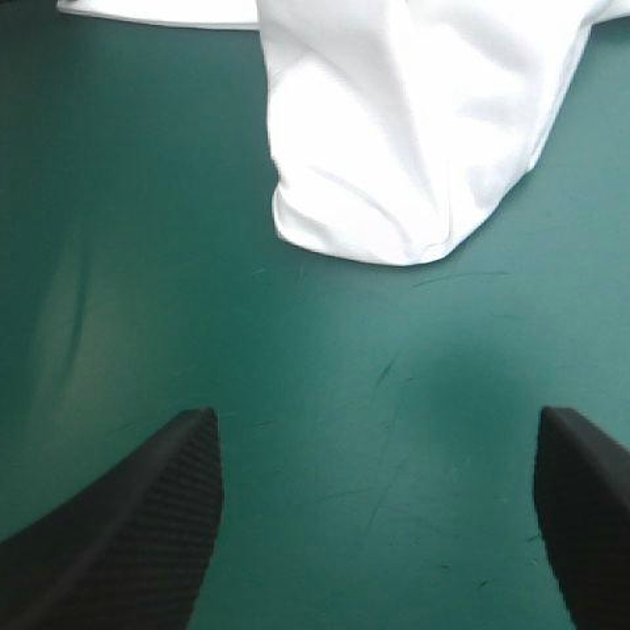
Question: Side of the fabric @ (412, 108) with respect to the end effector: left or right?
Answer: right

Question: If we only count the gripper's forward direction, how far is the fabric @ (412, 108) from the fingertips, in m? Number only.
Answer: 0.215

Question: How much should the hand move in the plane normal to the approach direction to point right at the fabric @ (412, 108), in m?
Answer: 0.020 to the right, then 0.042 up

